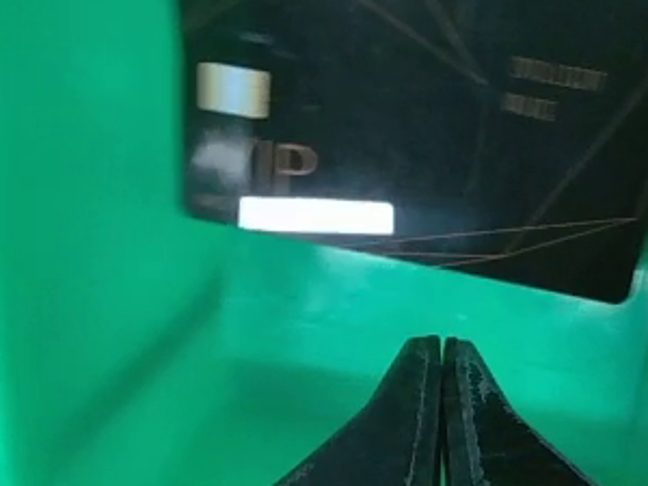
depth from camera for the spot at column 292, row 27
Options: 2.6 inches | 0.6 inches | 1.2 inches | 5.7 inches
5.7 inches
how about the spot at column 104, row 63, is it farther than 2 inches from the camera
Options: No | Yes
Yes
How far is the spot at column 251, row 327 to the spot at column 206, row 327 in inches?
0.5 inches
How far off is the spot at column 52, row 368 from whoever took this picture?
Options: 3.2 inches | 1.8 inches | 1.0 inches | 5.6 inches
5.6 inches
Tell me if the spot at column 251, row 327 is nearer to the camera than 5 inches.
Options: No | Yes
No
